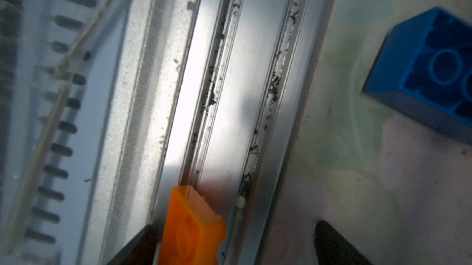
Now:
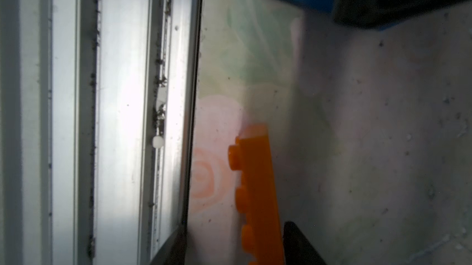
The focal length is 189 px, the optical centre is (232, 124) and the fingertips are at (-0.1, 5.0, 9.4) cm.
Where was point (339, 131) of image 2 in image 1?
[409, 225]
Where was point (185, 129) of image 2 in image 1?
[270, 198]
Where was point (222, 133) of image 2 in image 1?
[303, 208]
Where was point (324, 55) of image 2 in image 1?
[409, 154]
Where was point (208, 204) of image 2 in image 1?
out of view
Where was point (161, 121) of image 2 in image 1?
[246, 183]
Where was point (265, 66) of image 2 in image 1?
[353, 156]
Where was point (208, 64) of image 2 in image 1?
[303, 147]
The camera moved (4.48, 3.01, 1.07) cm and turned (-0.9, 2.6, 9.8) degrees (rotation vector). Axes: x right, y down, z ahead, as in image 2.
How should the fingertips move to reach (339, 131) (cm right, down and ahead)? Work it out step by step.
Same point in image 1: (409, 225)
Lens distortion: small
With the camera's turn undone = (409, 225) rotated by (0.9, -2.6, -9.8) degrees = (406, 188)
Shift in x = 406 - 339 = 67 px
Pixels from centre = 406 - 232 = 174 px
Depth = (focal length * move right - pixels from centre * move ahead) / shift = (189 * 4.48 - 174 * 1.07) / 67 = (846.72 - 186.18) / 67 = 660.54 / 67 = 9.9 cm
Right of the camera = (x - centre x) * depth / focal length = (339 - 232) * 9.9 / 189 = 5.6 cm
Down from the camera = (y - centre y) * depth / focal length = (131 - 124) * 9.9 / 189 = 0.4 cm
Offset = (right, down, depth) - fingertips = (5.6, 0.4, 9.9) - (-0.1, 5.0, 9.4) = (5.7, -4.6, 0.5) cm
Between the fingers? no
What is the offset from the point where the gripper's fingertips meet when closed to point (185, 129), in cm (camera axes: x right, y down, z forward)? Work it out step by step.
Same point in image 1: (270, 198)
Lens distortion: small
With the camera's turn undone = (270, 198) rotated by (0.9, -2.6, -9.8) degrees = (273, 187)
Shift in x = 273 - 185 = 88 px
Pixels from centre = 273 - 232 = 41 px
Depth = (focal length * move right - pixels from centre * move ahead) / shift = (189 * 4.48 - 41 * 1.07) / 88 = (846.72 - 43.87) / 88 = 802.85 / 88 = 9.1 cm
Right of the camera = (x - centre x) * depth / focal length = (185 - 232) * 9.1 / 189 = -2.3 cm
Down from the camera = (y - centre y) * depth / focal length = (129 - 124) * 9.1 / 189 = 0.2 cm
Offset = (right, down, depth) - fingertips = (-2.3, 0.2, 9.1) - (-0.1, 5.0, 9.4) = (-2.2, -4.8, -0.3) cm
Between the fingers? no
